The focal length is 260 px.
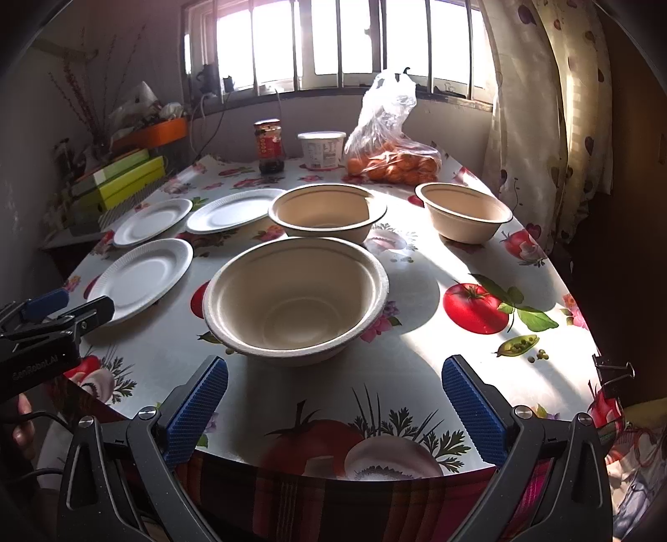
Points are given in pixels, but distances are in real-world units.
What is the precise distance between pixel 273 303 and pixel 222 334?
0.083m

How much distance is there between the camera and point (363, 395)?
15.7cm

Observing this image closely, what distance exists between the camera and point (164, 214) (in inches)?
16.74

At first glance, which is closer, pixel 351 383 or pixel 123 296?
pixel 351 383

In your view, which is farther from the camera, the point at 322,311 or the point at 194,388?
the point at 322,311

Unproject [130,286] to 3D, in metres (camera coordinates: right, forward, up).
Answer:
(-0.267, 0.260, -0.004)

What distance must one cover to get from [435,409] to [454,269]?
0.541 feet

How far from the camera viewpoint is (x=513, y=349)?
170mm

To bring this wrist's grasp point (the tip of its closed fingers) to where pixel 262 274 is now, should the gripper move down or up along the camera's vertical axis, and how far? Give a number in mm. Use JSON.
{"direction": "up", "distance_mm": 45}

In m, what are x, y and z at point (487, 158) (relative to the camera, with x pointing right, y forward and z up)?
(0.493, 0.636, 0.398)

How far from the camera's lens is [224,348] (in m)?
0.190

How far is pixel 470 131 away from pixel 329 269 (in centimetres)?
77.2

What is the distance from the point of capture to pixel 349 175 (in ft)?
1.719

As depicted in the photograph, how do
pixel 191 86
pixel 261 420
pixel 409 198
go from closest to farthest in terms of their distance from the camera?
pixel 261 420 → pixel 409 198 → pixel 191 86

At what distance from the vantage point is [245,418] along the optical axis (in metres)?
0.144

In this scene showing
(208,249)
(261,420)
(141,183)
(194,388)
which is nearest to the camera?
(194,388)

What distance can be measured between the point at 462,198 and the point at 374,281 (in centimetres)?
25.2

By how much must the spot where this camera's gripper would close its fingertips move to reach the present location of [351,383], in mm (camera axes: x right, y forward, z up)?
(11, 36, -32)

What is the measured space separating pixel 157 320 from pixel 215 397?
0.579 ft

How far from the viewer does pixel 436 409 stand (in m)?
0.144

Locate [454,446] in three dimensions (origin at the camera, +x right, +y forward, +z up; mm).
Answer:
(74, 120, -99)

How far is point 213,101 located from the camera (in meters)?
0.671

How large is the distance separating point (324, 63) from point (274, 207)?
0.755 meters

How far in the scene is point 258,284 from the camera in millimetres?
217

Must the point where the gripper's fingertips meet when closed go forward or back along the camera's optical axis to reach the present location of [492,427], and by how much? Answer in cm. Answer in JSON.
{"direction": "back", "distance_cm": 6.7}

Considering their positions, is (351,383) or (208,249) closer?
(351,383)

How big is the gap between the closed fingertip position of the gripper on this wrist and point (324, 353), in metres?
0.007
